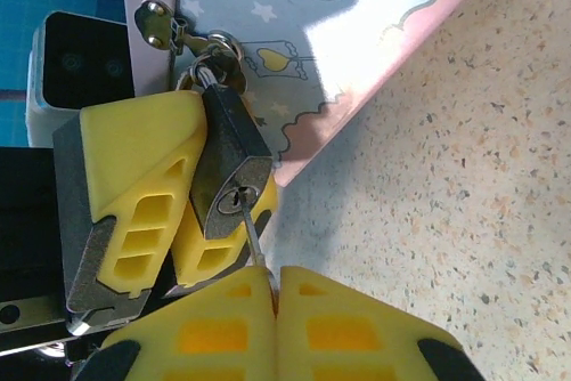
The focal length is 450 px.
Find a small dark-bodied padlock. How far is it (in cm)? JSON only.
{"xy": [231, 175], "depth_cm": 10.6}
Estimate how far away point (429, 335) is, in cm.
6.3
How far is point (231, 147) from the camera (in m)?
0.107
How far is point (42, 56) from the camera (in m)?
0.183
